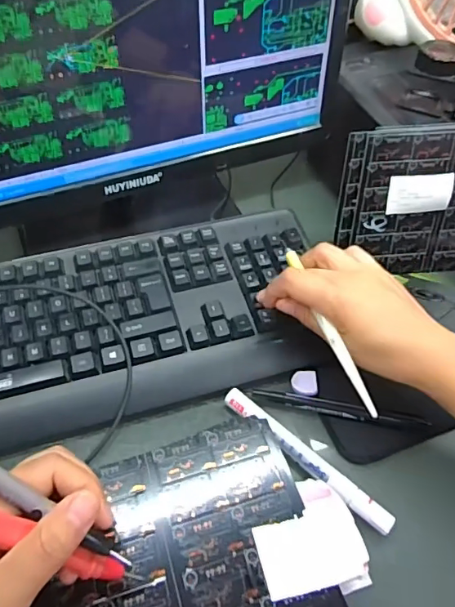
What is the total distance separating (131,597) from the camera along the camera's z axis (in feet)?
0.914

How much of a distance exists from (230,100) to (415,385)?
0.287 meters

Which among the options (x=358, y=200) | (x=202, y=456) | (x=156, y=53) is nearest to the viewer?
(x=202, y=456)

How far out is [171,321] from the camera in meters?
0.414

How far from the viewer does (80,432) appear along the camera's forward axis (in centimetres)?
38.0

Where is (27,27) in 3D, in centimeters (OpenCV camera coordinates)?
(-14.5, -20.0, 32.8)

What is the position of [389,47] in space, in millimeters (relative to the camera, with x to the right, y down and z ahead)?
(178, -284, 529)

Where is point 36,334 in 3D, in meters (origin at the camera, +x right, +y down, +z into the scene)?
(-0.156, 0.024, 0.391)

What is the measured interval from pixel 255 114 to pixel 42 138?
0.659 feet

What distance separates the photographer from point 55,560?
22.9 centimetres

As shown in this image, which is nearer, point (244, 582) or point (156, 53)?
point (244, 582)

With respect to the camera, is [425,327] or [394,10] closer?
[425,327]

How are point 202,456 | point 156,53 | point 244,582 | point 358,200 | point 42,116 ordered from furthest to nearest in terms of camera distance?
point 156,53, point 358,200, point 42,116, point 202,456, point 244,582

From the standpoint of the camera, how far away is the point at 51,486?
0.819 feet

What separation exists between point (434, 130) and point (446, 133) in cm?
1.1

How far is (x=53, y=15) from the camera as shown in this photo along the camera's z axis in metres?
0.328

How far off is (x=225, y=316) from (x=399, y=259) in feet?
0.641

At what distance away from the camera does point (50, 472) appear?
25.1cm

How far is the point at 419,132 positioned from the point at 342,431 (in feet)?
0.856

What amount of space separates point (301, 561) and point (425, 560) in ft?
0.460

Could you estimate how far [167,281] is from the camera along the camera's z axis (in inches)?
16.99

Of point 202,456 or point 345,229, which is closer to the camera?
point 202,456

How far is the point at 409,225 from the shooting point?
476mm
